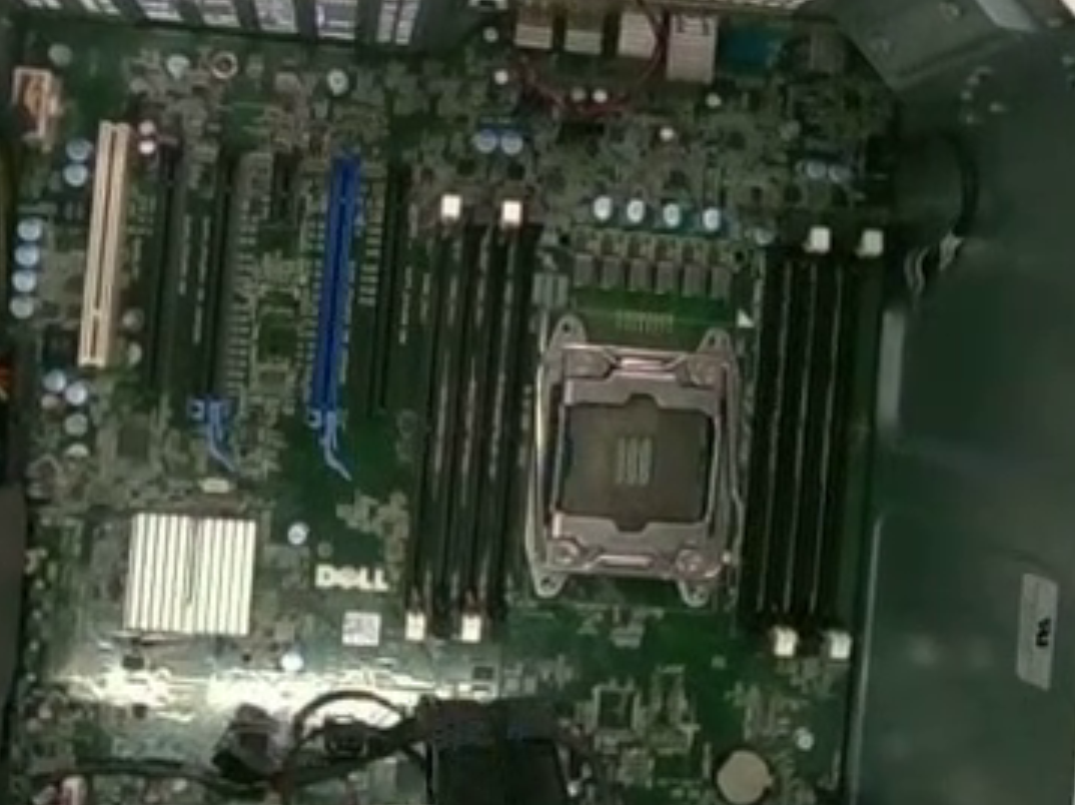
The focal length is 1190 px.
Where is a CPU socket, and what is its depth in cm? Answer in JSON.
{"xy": [635, 428], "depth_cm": 43.7}
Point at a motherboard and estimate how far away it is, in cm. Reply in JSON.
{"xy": [448, 373], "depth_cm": 43.4}
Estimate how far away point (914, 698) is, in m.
0.403
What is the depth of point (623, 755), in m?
0.438
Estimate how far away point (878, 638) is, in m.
0.433
